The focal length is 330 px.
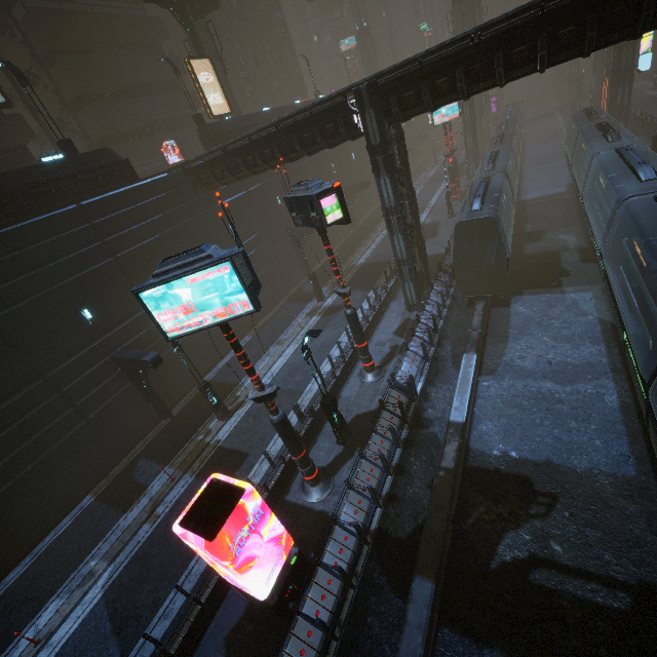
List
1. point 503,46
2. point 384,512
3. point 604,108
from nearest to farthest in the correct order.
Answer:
point 384,512
point 503,46
point 604,108

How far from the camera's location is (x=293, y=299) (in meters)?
28.4

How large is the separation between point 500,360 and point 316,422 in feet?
31.3

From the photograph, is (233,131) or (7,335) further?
(233,131)

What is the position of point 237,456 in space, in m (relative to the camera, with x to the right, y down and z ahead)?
(-4.22, 5.93, 15.25)

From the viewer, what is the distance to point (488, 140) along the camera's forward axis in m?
54.5

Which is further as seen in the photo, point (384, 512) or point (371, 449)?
point (371, 449)

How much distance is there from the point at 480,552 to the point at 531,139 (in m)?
64.7

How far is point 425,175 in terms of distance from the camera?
172ft

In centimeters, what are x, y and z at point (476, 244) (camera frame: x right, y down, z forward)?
(806, -455, 1786)

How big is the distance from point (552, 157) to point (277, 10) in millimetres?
41200

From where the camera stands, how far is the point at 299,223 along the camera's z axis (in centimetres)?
1345

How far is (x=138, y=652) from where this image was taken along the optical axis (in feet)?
32.5

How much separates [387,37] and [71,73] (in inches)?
3088

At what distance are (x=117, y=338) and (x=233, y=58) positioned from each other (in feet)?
120

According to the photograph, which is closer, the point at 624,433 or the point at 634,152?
the point at 624,433

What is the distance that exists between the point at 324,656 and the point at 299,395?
33.9 feet

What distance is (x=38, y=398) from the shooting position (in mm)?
14820

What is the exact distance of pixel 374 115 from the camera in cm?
1506

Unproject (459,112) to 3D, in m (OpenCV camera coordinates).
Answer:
(12.30, -20.30, 30.86)

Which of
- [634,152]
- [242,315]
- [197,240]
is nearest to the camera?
[242,315]

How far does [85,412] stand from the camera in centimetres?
1636

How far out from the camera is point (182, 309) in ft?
26.2
